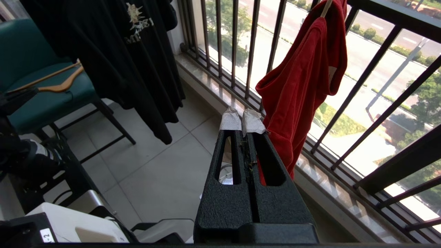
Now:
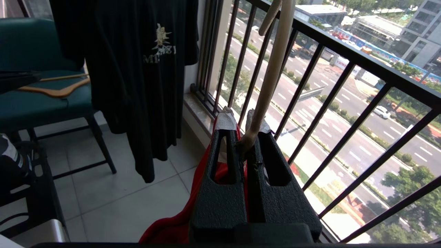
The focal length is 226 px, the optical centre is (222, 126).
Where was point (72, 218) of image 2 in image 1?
[111, 187]
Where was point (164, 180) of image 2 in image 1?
[179, 140]
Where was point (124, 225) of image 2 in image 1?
[156, 183]
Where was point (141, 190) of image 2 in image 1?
[161, 153]
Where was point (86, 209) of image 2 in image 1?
[121, 177]
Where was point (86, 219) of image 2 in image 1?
[124, 186]
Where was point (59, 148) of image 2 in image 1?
[81, 134]
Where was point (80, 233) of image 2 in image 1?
[122, 197]
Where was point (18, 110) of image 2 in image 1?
[34, 110]
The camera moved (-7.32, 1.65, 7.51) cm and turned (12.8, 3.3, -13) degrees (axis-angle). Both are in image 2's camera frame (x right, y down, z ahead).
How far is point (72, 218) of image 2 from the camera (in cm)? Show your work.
In image 1: (111, 187)
Lens distortion: small
Corrected for the turn = (111, 187) rotated by (-12.8, -3.3, 13) degrees = (66, 216)
Disparity in x = 66 - 72 = -6 px, too small to triangulate
Estimated depth ≈ 112.7 cm
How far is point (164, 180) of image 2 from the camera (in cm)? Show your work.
In image 1: (179, 140)
Lens distortion: small
Corrected for the turn = (179, 140) rotated by (-12.8, -3.3, 13) degrees = (156, 180)
Disparity in x = 156 - 164 = -8 px, too small to triangulate
Estimated depth ≈ 133.3 cm
